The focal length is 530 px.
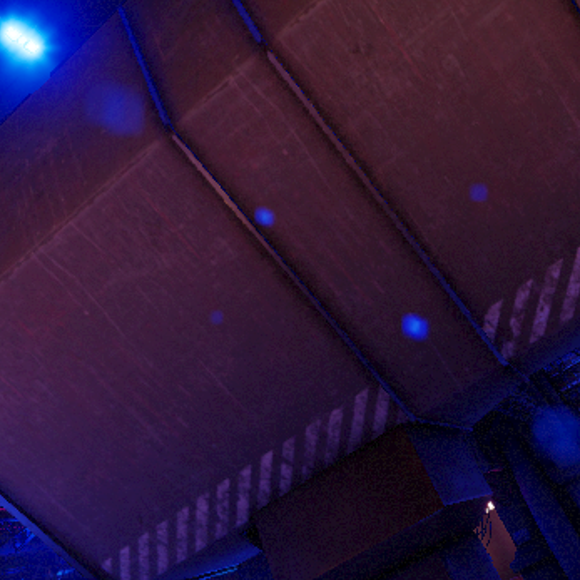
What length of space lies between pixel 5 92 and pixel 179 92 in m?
9.70

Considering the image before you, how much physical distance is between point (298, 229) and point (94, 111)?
3.22 metres

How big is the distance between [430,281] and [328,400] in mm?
2160

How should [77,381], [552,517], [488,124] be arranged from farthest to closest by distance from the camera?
1. [552,517]
2. [77,381]
3. [488,124]

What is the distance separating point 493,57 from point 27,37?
456 inches

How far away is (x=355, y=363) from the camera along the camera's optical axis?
708cm

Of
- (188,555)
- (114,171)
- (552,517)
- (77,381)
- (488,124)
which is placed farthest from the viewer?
(552,517)

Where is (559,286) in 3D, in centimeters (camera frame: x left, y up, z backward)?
(-333, 5, -636)

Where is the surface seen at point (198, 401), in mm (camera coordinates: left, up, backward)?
(1236, -1517, -7575)

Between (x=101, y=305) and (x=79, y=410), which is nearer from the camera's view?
(x=101, y=305)

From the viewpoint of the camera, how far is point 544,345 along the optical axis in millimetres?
6886

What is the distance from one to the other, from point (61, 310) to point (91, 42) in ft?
12.6

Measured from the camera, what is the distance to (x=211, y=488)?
26.6 feet

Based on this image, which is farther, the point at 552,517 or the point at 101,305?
the point at 552,517

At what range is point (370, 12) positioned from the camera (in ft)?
18.0

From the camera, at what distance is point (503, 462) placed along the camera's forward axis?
103 feet

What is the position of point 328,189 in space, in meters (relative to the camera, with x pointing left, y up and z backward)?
(-0.47, 1.20, -6.25)

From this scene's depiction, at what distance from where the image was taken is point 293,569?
7.64 m

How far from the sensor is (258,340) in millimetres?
7112

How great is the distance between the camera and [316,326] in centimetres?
694

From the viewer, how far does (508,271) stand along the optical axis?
251 inches

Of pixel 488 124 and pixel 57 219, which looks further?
pixel 57 219

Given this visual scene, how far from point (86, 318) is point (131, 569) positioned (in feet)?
14.2
